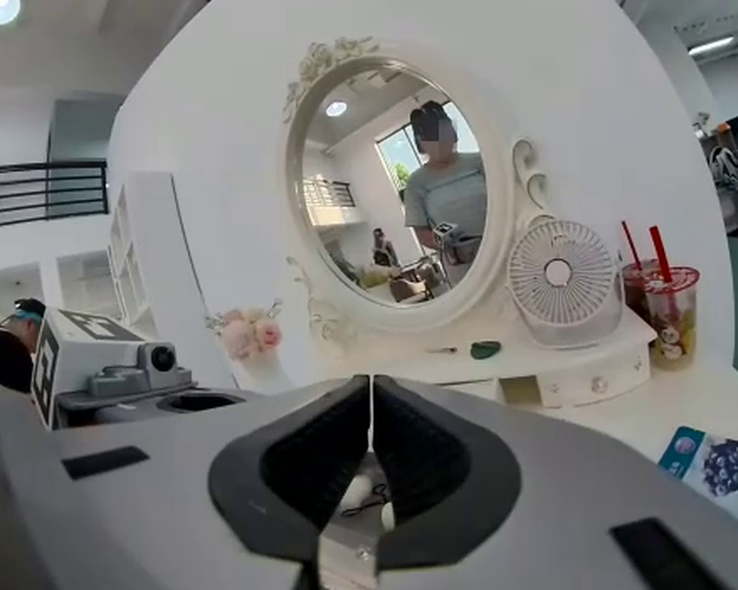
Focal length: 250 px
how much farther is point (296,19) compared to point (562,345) 13.1 cm
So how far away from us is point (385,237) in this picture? 57.2 cm
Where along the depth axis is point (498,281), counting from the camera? 43.6 cm
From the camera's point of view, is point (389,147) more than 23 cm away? yes
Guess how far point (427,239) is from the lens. 51.8 cm
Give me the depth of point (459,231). 47.3 cm
